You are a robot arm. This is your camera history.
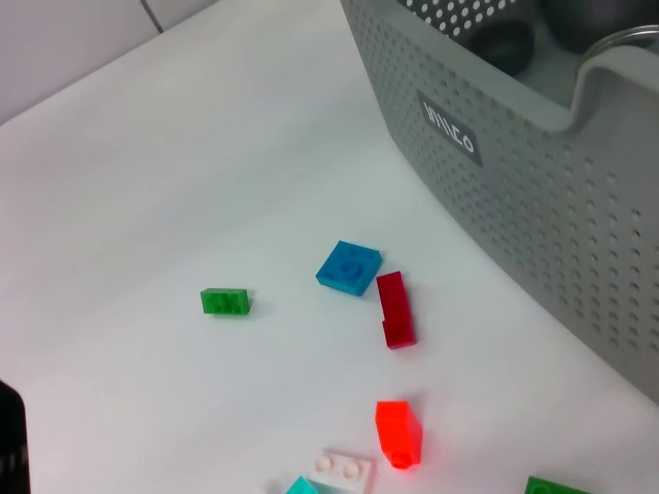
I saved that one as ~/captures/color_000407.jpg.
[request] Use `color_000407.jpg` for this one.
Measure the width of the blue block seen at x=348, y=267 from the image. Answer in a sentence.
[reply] The estimated width of the blue block seen at x=348, y=267 is 3.4 centimetres.
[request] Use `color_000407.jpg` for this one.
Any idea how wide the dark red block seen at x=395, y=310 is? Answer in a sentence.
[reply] Side to side, the width of the dark red block seen at x=395, y=310 is about 1.6 centimetres.
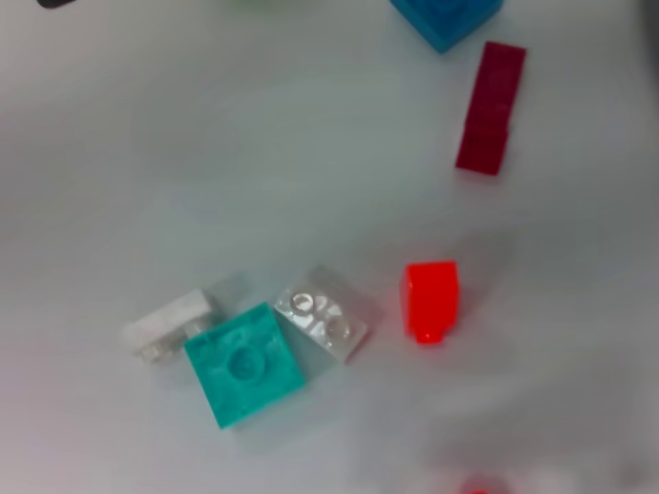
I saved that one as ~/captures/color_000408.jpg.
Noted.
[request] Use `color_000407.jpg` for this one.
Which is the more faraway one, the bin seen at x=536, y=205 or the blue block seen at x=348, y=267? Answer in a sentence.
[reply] Measured from the camera, the farther of the bin seen at x=536, y=205 and the blue block seen at x=348, y=267 is the blue block.
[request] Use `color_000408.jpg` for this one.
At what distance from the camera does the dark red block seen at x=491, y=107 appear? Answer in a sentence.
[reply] Measured from the camera, the dark red block seen at x=491, y=107 is 23.2 centimetres away.
